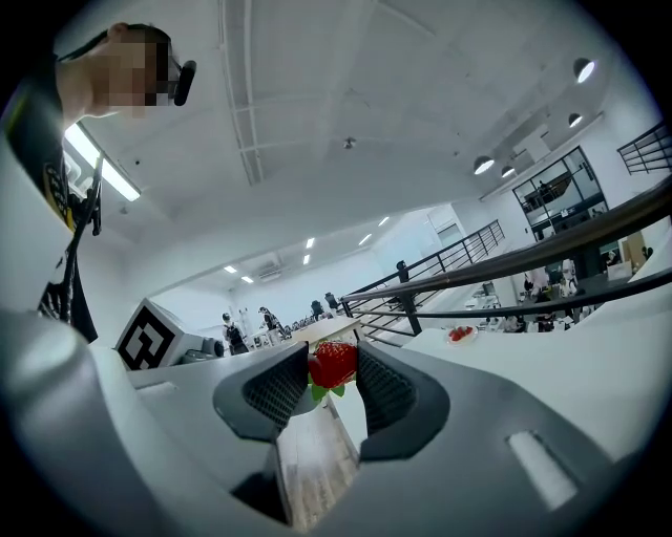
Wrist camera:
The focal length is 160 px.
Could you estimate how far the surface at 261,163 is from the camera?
Approximately 2.338 meters.
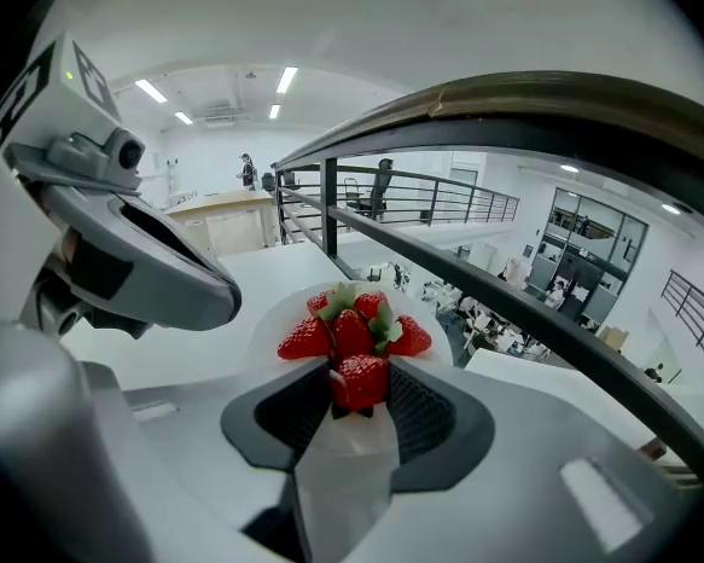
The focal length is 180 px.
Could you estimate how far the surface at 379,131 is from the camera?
Approximately 0.251 meters.
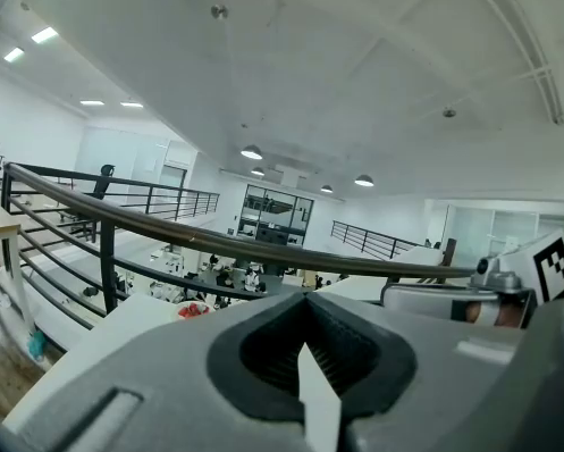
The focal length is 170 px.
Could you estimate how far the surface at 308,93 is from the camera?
Approximately 3.105 meters.
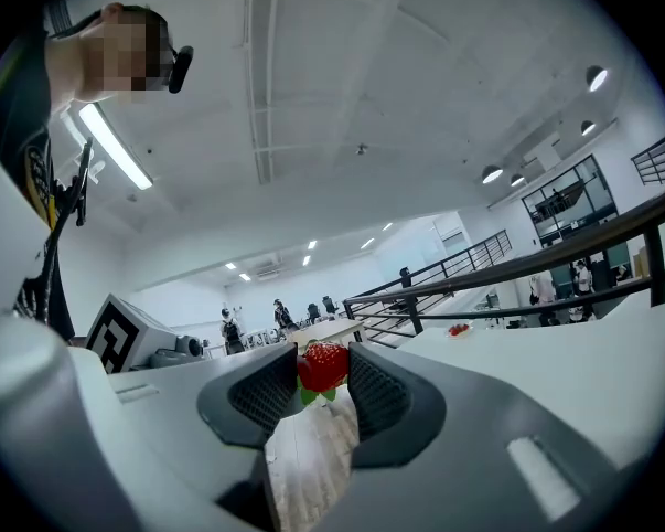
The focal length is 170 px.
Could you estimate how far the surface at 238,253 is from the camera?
Approximately 2.471 meters.
